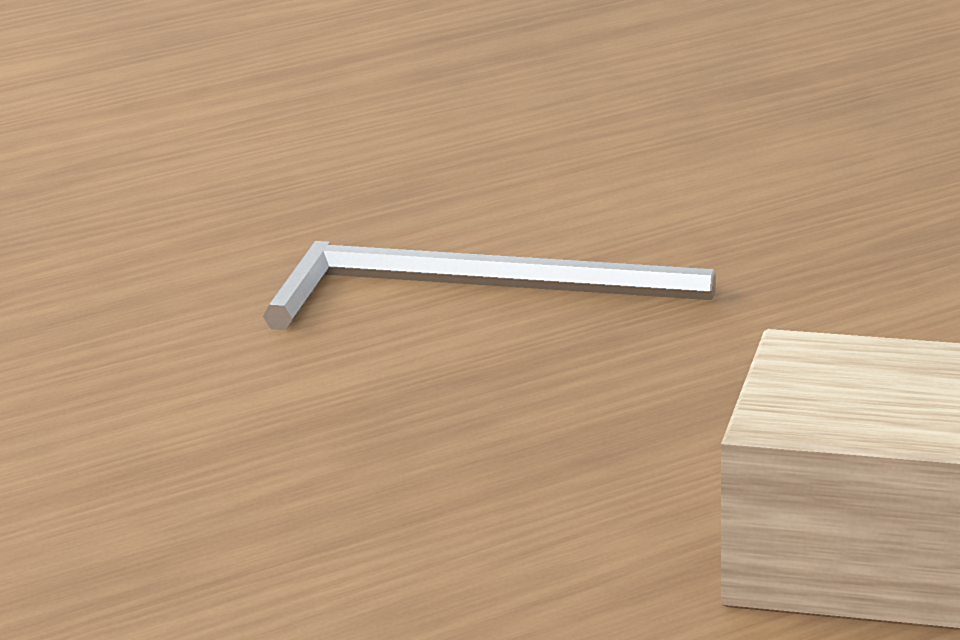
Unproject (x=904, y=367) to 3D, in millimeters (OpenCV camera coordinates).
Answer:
(72, 8, 483)

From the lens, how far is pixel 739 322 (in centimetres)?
57.7

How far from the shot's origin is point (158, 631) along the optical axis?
47.6 centimetres

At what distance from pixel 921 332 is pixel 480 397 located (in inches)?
3.58

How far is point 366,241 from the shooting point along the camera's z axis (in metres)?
0.621

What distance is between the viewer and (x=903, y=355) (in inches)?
19.19

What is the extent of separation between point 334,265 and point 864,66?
17.3cm

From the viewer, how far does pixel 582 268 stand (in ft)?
1.939

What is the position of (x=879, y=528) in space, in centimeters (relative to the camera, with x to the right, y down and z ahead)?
(6.5, 3.4, 46.2)

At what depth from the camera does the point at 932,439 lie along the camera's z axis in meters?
0.459

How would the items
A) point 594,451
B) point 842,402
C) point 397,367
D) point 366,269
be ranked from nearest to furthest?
point 842,402 < point 594,451 < point 397,367 < point 366,269

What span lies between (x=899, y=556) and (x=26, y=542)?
6.07 inches

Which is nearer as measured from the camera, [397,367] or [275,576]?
[275,576]

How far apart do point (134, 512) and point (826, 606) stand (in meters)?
0.128

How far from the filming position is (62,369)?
1.865ft

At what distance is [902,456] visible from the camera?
455mm

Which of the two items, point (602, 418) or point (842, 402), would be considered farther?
point (602, 418)

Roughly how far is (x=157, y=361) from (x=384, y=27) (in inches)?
7.98

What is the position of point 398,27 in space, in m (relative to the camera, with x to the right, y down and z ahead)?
(-0.021, -0.077, 0.750)

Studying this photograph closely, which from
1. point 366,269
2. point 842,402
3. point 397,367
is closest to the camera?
point 842,402

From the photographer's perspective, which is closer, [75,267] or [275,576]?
[275,576]

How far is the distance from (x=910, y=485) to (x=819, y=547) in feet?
0.064

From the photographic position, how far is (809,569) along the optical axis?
1.536ft
